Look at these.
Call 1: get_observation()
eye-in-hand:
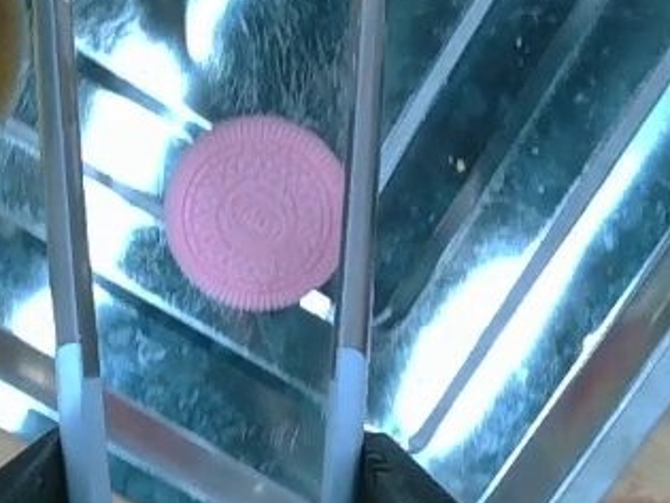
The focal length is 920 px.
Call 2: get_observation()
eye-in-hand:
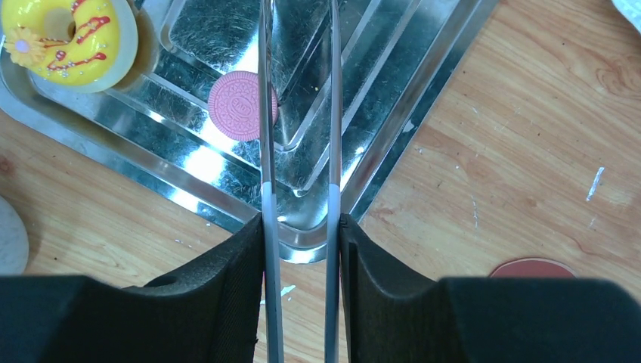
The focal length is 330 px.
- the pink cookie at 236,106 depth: 209 mm
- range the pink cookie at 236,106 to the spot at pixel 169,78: 49 mm
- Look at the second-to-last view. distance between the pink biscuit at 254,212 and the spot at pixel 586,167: 79 mm
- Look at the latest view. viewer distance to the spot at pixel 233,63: 212 mm
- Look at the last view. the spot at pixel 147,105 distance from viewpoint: 215 mm
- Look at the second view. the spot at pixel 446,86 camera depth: 219 mm
